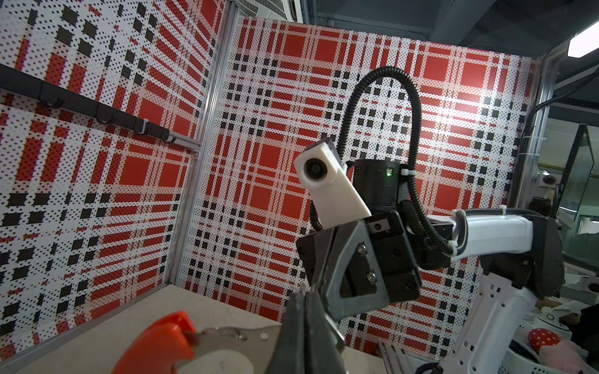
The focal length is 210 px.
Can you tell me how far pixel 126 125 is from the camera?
0.462 meters

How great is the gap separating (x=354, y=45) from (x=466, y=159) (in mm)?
499

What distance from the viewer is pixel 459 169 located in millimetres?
659

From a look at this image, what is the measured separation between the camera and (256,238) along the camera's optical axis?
0.737 meters

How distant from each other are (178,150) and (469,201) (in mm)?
931

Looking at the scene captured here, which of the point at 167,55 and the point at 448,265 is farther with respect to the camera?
the point at 167,55

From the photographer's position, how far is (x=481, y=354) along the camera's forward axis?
1.107 ft

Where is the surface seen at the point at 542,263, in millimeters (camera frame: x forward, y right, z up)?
(320, 364, -112)

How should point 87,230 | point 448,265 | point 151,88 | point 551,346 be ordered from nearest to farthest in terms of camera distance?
point 448,265, point 87,230, point 151,88, point 551,346

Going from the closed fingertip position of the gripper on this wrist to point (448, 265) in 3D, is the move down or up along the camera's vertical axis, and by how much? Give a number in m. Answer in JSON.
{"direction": "down", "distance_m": 0.043}

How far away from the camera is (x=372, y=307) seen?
15.2 cm

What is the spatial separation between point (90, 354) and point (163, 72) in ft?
2.023

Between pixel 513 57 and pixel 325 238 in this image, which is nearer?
pixel 325 238

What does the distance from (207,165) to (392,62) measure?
0.715m

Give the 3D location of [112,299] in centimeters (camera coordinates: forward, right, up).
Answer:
(57.2, -52.2, -29.0)

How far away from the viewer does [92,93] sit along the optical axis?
0.420 metres

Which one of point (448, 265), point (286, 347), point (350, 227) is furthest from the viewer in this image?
point (448, 265)

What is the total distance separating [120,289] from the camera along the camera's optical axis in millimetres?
593

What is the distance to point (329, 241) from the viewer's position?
0.169 meters

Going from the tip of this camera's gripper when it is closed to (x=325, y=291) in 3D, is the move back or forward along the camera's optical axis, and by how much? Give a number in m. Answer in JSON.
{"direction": "forward", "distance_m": 0.027}

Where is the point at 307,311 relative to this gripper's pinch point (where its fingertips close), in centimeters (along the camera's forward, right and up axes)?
(-1.4, 0.2, 0.6)

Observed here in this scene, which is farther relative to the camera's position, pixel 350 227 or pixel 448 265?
pixel 448 265

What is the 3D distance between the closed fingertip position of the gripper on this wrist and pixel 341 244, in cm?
7.1

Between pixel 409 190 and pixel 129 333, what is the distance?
659 millimetres

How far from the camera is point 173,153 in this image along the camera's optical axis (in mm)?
661

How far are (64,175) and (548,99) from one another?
1216mm

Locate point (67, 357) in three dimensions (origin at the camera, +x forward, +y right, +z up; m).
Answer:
(0.404, -0.455, -0.308)
